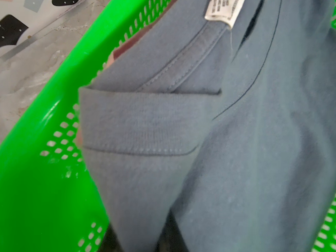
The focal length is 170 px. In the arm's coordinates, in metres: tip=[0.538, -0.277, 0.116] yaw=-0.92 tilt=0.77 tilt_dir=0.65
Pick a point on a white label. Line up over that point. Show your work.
White label: pixel (225, 3)
Spot straight below the gripper: (146, 203)
Gap right in the image ≈ 0.048 m
Gap up in the image ≈ 0.106 m
Image right, in the arm's axes = (cos(yaw), sin(yaw)) = (cos(-0.92), sin(-0.92)) = (0.606, -0.796)
Image up, in the arm's axes = (-sin(yaw), cos(yaw)) = (0.796, 0.606)
Move = gap right × image right + gap up × image up = 0.048 × (0.606, -0.796) + 0.106 × (0.796, 0.606) = (0.113, 0.026) m
New position = tip + move = (0.538, -0.277) + (0.113, 0.026) = (0.651, -0.251) m
Distance to move = √(0.113² + 0.026²) = 0.116 m
Already lined up (within 0.02 m)? 0.116 ≥ 0.02, so no
